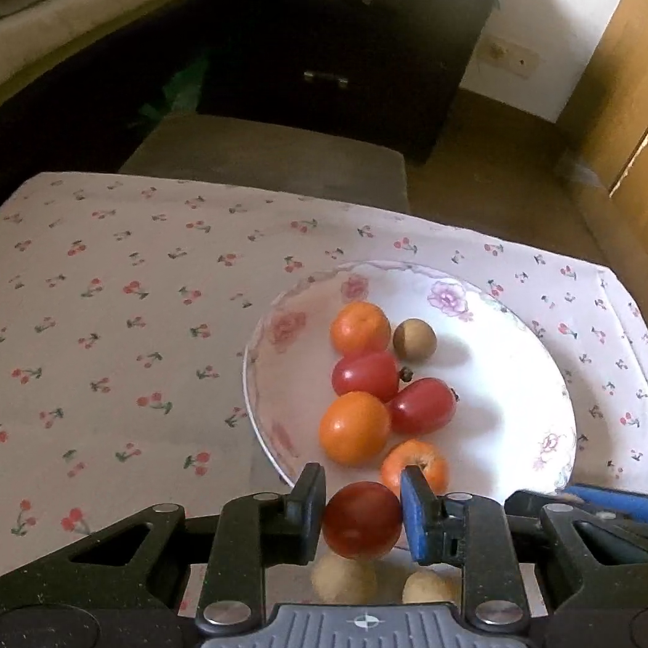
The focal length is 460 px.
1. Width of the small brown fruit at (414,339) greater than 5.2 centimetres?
no
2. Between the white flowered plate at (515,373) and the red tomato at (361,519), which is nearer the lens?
the red tomato
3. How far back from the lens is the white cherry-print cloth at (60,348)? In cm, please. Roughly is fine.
about 23 centimetres
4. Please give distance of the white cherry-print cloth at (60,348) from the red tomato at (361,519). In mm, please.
about 206 millimetres
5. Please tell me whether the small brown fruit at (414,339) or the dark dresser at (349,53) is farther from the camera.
the dark dresser
